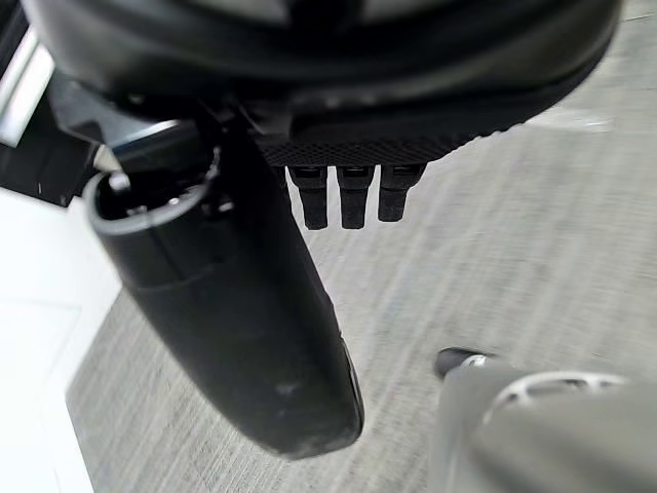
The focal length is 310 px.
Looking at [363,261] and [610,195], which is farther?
[363,261]

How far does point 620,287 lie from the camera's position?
0.495m

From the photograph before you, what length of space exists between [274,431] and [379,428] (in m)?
0.630

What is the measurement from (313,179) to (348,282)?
2.077ft

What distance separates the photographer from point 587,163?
0.569m

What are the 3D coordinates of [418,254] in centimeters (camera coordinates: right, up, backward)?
(18.6, -1.0, -67.7)

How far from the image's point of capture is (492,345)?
0.556m

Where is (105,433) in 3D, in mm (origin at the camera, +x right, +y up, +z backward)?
(-783, -633, -1055)

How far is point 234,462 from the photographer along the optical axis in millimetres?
741

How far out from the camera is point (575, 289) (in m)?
0.523

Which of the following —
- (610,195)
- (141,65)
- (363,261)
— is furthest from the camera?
(363,261)

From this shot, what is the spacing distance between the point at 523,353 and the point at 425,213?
1.091 ft

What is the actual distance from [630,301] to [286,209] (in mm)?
648

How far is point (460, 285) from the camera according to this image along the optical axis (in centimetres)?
61.3

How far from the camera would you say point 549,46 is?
44 mm

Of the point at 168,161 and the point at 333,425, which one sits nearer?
the point at 168,161

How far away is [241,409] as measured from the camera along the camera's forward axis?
0.064 metres

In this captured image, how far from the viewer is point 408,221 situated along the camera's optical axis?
2.343ft

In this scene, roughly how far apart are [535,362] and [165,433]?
38.05 inches

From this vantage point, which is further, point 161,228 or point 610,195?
point 610,195

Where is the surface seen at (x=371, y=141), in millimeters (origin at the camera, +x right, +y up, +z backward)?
(8, 22, -62)

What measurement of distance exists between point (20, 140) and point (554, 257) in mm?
1149

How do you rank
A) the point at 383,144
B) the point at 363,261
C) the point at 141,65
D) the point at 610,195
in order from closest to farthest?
the point at 141,65 → the point at 383,144 → the point at 610,195 → the point at 363,261
